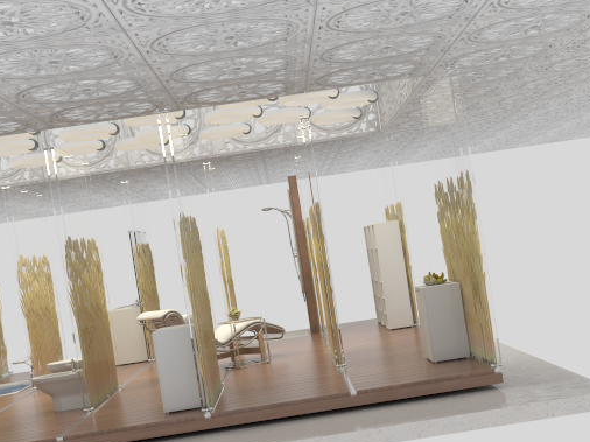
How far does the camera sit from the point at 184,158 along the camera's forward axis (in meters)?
9.91

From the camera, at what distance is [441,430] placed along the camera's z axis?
776cm

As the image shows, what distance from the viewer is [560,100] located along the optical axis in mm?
14413

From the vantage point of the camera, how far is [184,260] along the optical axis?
28.9 feet

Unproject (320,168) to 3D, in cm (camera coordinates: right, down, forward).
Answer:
(49, -102, 2019)

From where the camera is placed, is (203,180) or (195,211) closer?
(195,211)

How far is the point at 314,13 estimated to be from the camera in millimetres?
6937

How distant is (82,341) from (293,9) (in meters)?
4.61

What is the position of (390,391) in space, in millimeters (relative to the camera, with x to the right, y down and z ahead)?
(806, 1443, 8688)

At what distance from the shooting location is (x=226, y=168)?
17270 millimetres

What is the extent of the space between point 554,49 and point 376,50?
2.24 metres

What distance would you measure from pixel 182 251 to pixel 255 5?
2879 millimetres

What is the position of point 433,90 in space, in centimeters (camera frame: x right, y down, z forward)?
(130, -123, 975)

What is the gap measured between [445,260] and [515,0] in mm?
3557

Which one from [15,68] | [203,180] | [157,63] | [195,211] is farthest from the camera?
[203,180]

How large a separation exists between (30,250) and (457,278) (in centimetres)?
639

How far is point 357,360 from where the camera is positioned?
1096 centimetres

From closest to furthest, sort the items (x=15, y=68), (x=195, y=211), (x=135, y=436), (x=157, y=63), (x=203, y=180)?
(x=15, y=68), (x=157, y=63), (x=135, y=436), (x=195, y=211), (x=203, y=180)

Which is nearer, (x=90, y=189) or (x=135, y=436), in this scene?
(x=135, y=436)

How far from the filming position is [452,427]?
25.5ft

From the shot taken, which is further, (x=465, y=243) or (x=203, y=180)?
(x=203, y=180)

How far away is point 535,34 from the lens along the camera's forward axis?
8926 millimetres

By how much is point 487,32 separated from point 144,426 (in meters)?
4.36
